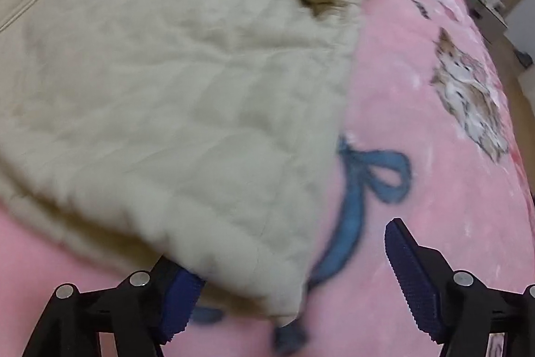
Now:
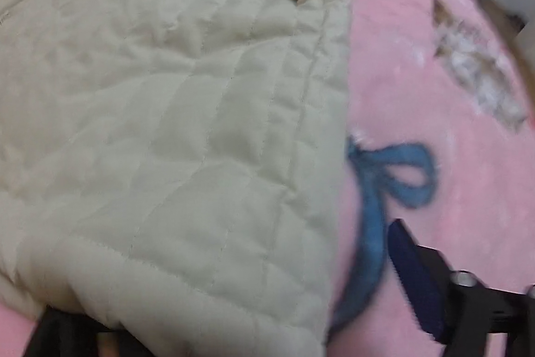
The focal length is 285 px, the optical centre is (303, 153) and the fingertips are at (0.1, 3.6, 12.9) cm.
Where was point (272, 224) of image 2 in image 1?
[279, 182]
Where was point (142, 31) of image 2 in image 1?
[189, 25]
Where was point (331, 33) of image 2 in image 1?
[342, 49]
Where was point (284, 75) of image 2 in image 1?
[301, 76]
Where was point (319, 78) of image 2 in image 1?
[327, 84]
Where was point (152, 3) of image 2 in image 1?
[199, 1]
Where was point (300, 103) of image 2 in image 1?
[311, 99]
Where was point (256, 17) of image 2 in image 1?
[283, 28]
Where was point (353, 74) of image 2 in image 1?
[355, 86]
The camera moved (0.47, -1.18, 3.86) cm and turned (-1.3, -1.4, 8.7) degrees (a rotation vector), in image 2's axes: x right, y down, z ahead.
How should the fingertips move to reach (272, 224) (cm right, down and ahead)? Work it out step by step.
In image 1: (279, 182)
Lens distortion: small
Without the rotation = (279, 182) rotated by (1.3, 1.4, -8.7) degrees = (290, 178)
Disparity in y = 178 - 224 = -46 px
Pixels from centre = 178 - 153 = 25 px
Depth = (focal length * move down - pixels from centre * move ahead) / disparity = (285 * (-1.18) - 25 * 3.86) / (-46) = (-336.3 - 96.5) / (-46) = -432.8 / (-46) = 9.4 cm
Right of the camera = (x - centre x) * depth / focal length = (272 - 303) * 9.4 / 285 = -1.0 cm
Down from the camera = (y - centre y) * depth / focal length = (224 - 153) * 9.4 / 285 = 2.3 cm
Offset = (right, down, depth) - fingertips = (-1.0, 2.3, 9.4) - (0.1, 3.6, 12.9) = (-1.1, -1.3, -3.5) cm
Between the fingers? no
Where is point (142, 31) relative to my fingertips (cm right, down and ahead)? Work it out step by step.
In image 1: (189, 25)
Lens distortion: too large to triangulate
Estimated depth ~ 13.6 cm
Right of the camera ~ -9.5 cm
Down from the camera ~ -7.2 cm
Offset = (right, down, depth) - fingertips = (-9.5, -7.2, 13.6) - (0.1, 3.6, 12.9) = (-9.6, -10.8, 0.7) cm
Between the fingers? no
